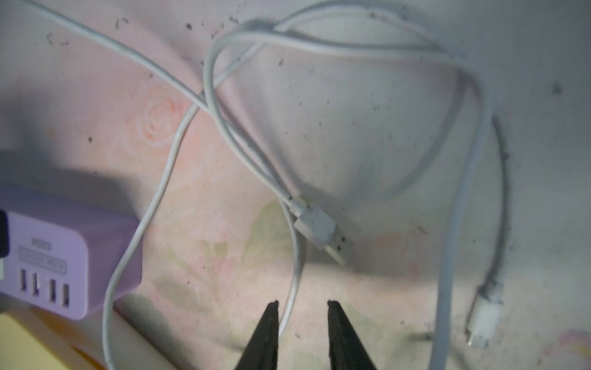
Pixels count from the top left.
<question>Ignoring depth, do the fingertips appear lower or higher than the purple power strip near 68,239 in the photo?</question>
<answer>Lower.</answer>
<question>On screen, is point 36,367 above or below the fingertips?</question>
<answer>Below.</answer>
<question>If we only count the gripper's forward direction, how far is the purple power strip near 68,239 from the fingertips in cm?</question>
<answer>Approx. 2.5 centimetres.</answer>
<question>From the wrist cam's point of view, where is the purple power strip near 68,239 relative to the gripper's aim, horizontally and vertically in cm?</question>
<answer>12.4 centimetres to the left and 1.7 centimetres up.</answer>
